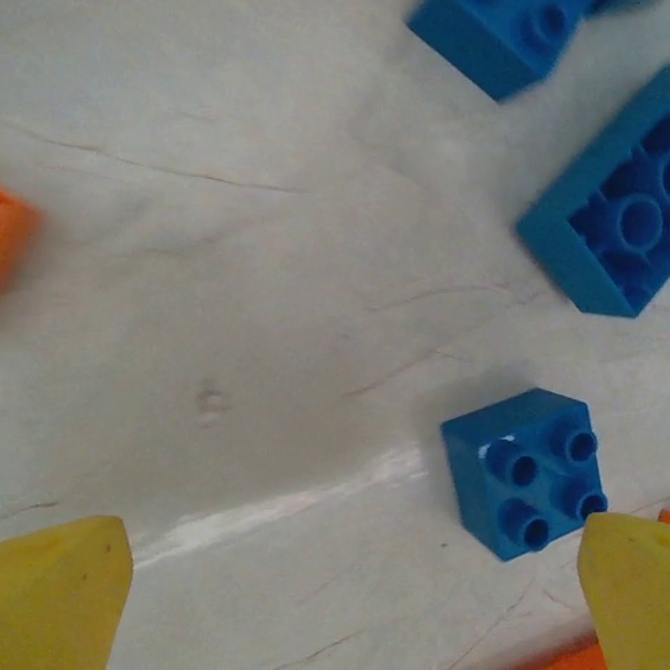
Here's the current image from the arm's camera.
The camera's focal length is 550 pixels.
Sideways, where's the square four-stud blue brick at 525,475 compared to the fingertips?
4.0 cm right
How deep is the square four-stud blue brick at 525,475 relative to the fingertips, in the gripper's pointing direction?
3.2 cm
